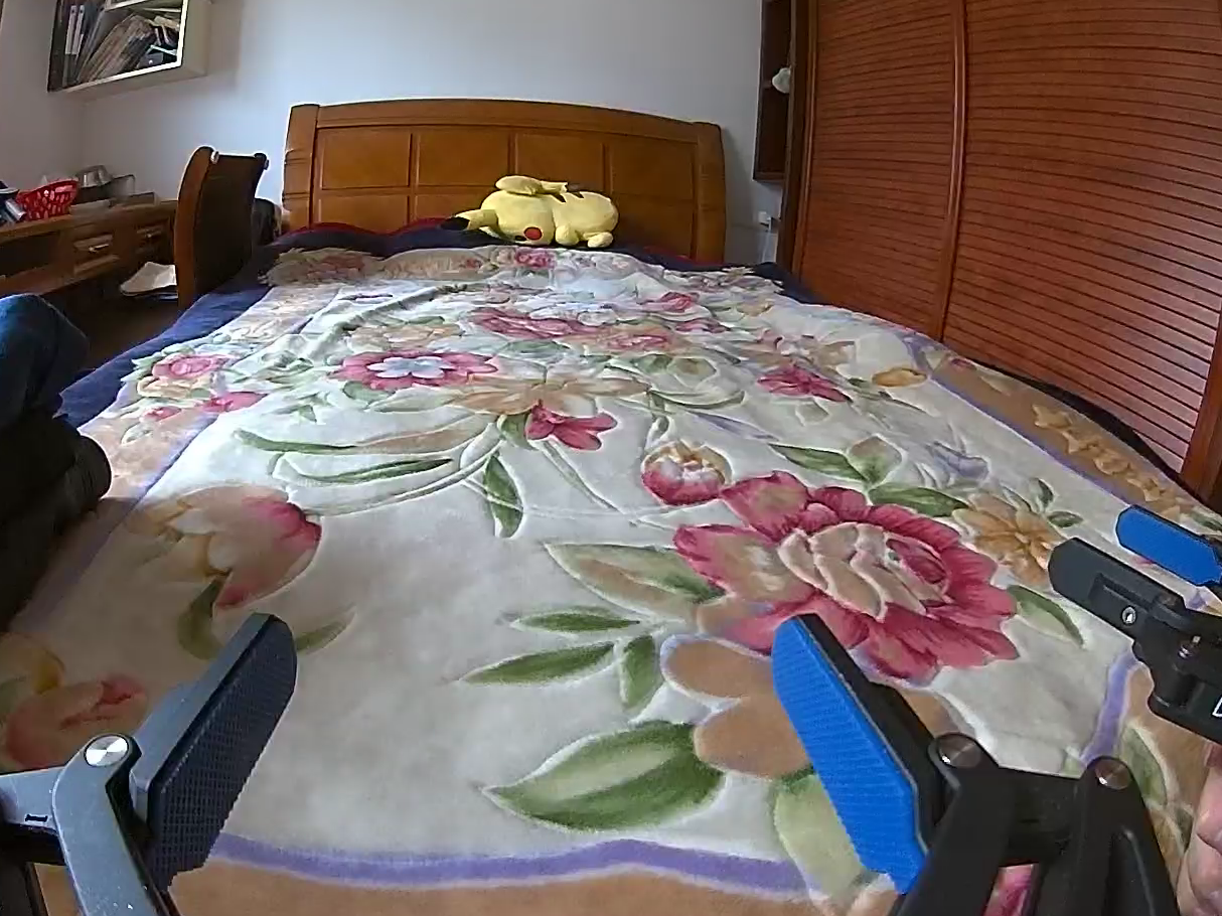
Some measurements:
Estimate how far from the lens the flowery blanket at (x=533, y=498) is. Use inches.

The flowery blanket at (x=533, y=498) sits about 17.8 in away.

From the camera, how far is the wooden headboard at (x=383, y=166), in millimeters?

1696 mm.

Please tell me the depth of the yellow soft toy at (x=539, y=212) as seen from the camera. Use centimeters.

The camera is 160.1 cm from the yellow soft toy at (x=539, y=212).

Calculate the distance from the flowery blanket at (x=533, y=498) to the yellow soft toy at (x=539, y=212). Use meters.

Estimated: 1.340 m.

